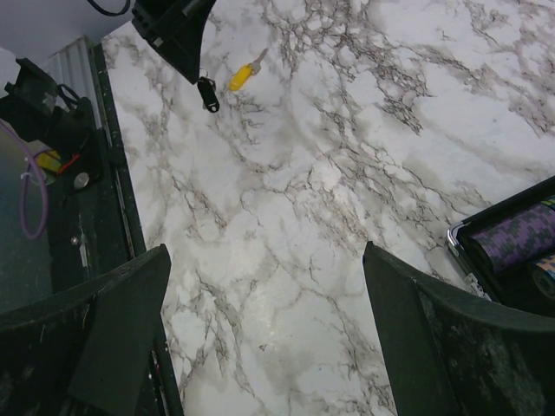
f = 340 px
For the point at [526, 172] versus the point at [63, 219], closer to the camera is the point at [526, 172].
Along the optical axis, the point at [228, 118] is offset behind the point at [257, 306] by 12.0 centimetres.
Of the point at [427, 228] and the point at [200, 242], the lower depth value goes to the point at [427, 228].
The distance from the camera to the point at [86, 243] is 49.2 centimetres.
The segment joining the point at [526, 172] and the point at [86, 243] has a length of 56.4 centimetres.
